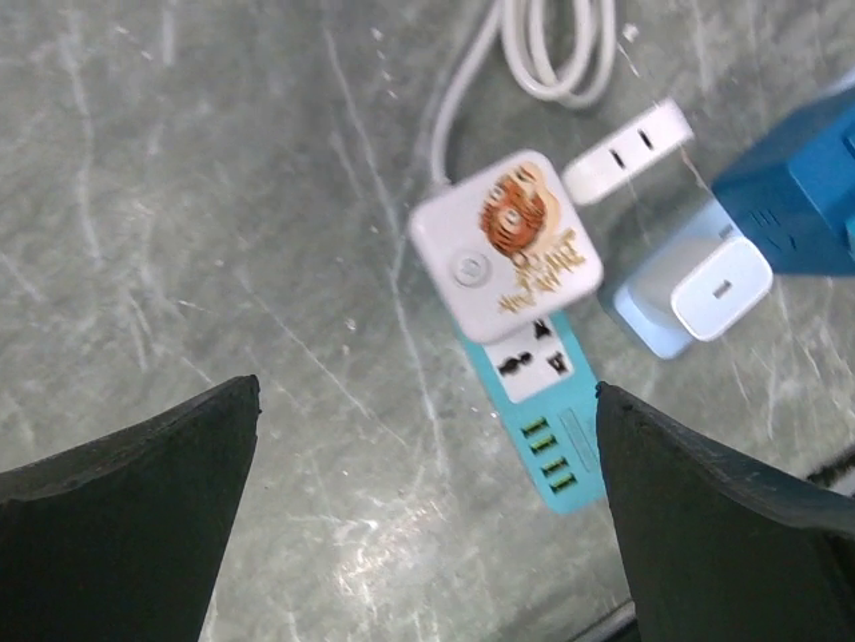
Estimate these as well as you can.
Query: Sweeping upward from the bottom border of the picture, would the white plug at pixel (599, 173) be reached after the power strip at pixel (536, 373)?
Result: yes
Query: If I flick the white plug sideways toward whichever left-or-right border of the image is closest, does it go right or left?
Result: right
